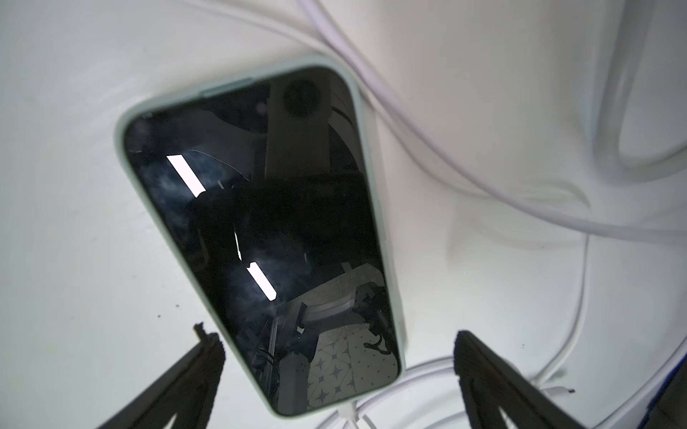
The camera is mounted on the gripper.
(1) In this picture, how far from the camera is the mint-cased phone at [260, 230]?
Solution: 9.3 cm
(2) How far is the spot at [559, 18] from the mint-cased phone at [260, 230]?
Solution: 13.1 cm
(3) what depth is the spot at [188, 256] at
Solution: 9.2 cm
